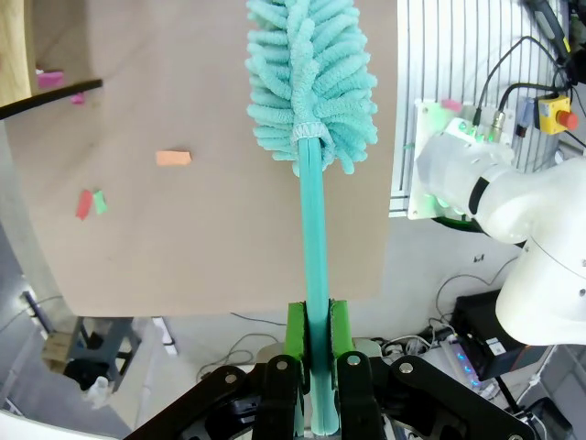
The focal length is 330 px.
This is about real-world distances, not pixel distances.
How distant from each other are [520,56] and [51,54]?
0.83m

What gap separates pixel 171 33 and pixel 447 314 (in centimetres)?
205.4

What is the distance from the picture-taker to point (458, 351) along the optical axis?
5.936 feet

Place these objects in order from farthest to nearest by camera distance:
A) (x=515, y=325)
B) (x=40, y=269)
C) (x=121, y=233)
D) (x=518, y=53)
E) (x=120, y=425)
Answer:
(x=120, y=425) > (x=40, y=269) > (x=518, y=53) > (x=121, y=233) > (x=515, y=325)

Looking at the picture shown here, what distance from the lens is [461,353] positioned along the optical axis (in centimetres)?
179.1

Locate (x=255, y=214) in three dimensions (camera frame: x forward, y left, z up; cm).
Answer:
(47.7, 6.2, 1.7)

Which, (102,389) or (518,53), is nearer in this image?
(518,53)

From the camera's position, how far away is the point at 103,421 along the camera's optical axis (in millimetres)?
2074

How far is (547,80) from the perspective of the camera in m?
0.54

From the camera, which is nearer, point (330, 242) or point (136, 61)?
point (136, 61)

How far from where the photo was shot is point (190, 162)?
1.413ft

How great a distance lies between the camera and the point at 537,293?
30.9cm

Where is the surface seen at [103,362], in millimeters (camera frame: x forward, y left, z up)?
(1334, 953, -666)

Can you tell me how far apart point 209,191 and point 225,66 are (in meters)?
0.17

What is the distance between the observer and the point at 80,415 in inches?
81.60

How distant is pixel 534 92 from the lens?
0.55 m

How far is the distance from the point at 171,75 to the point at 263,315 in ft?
5.03

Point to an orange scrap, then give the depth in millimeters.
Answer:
(172, 159), 424 millimeters
